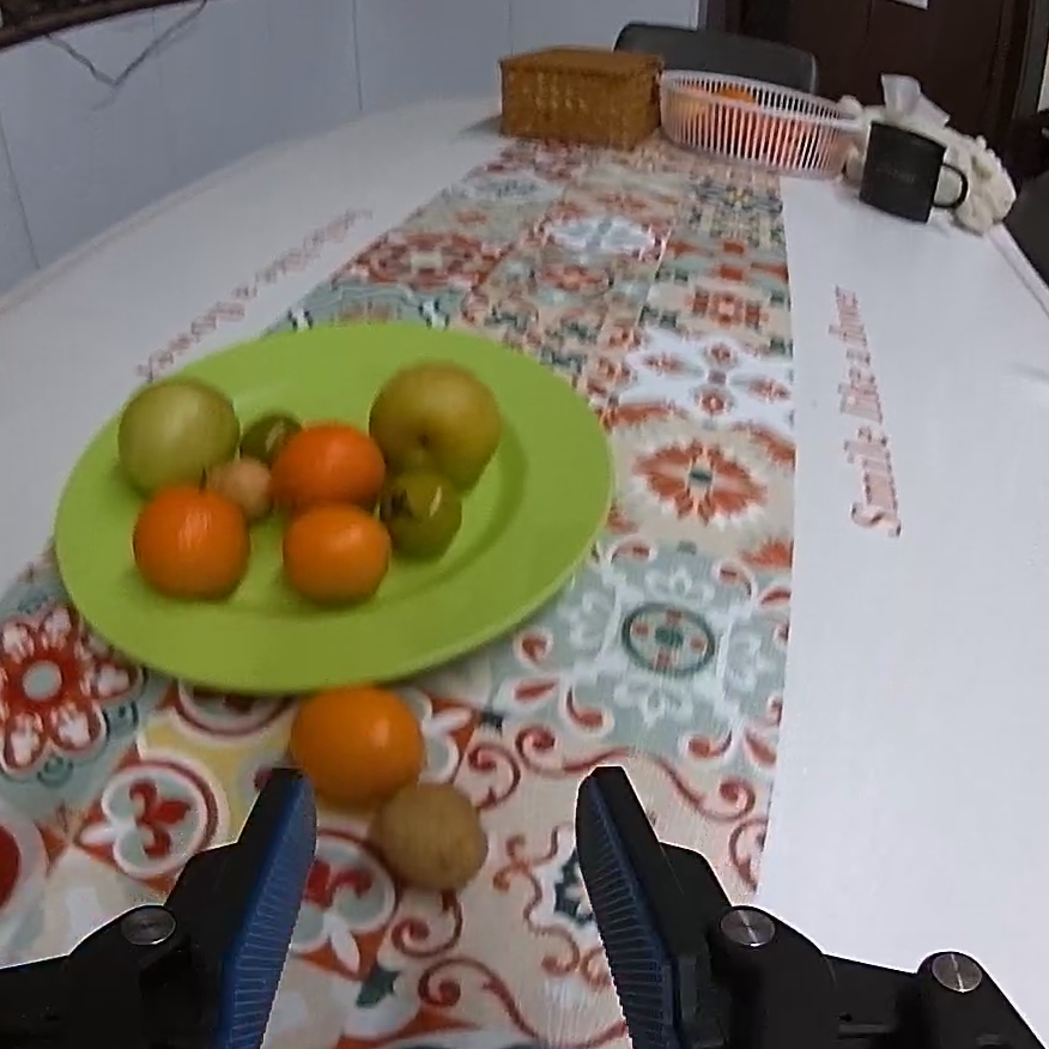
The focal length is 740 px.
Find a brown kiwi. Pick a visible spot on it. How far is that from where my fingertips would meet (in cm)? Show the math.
Where the fingertips would meet: pixel (452, 792), depth ≈ 12.9 cm
Brown kiwi: pixel (432, 834), depth ≈ 17.2 cm
Ahead = object depth - fingertip depth = 17.2 - 12.9 = 4.3 cm
Right of the fingertips ≈ -0.4 cm
Down from the fingertips ≈ 2.3 cm
Straight-line distance = sqrt(ahead^2 + right^2 + down^2) = sqrt(4.3^2 + (-0.4)^2 + 2.3^2) = 4.9 cm
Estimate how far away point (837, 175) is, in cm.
68.3
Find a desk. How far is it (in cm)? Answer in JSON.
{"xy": [1011, 628], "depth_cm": 23.5}
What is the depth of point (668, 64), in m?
0.98
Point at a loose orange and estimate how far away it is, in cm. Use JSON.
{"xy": [358, 744], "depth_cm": 18.7}
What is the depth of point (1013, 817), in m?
0.18
